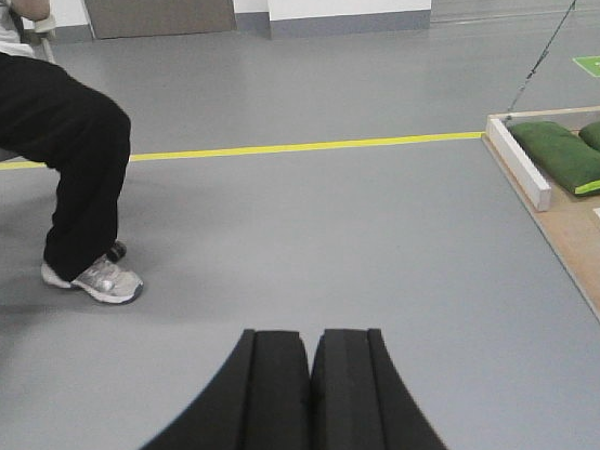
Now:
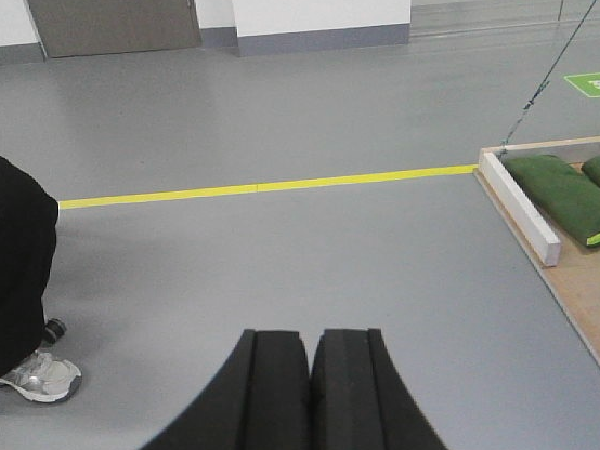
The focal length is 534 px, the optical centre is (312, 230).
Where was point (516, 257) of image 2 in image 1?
[513, 205]
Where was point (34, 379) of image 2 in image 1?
[106, 282]
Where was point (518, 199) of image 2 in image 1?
[517, 156]
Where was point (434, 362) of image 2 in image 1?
[436, 281]
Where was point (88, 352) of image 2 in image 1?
[146, 268]
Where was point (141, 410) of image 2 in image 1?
[192, 310]
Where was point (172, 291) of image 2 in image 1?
[214, 226]
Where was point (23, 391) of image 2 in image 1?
[95, 292]
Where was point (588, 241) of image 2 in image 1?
[577, 190]
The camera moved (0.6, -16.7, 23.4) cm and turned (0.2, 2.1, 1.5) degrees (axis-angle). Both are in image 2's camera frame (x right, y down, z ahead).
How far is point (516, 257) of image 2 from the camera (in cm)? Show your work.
Same point in image 1: (513, 205)
Lens distortion: small
Corrected for the turn = (513, 205) rotated by (-0.2, -2.1, -1.5) degrees = (490, 202)
Parallax in y = 202 - 257 = -55 px
Pixels from centre = 202 - 230 = -28 px
Depth = (focal length × move down - pixels from centre × move ahead) / parallax = (534 × (-16.7) - (-28) × 23.4) / (-55) = (-8917.8 - (-655.2)) / (-55) = -8262.6 / (-55) = 150.2 cm
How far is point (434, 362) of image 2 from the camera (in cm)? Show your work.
Same point in image 1: (436, 281)
Lens distortion: small
Corrected for the turn = (436, 281) rotated by (-0.2, -2.1, -1.5) degrees = (417, 279)
Parallax in y = 279 - 362 = -83 px
Pixels from centre = 279 - 230 = 49 px
Depth = (focal length × move down - pixels from centre × move ahead) / parallax = (534 × (-16.7) - 49 × 23.4) / (-83) = (-8917.8 - 1146.6) / (-83) = -10064.4 / (-83) = 121.3 cm
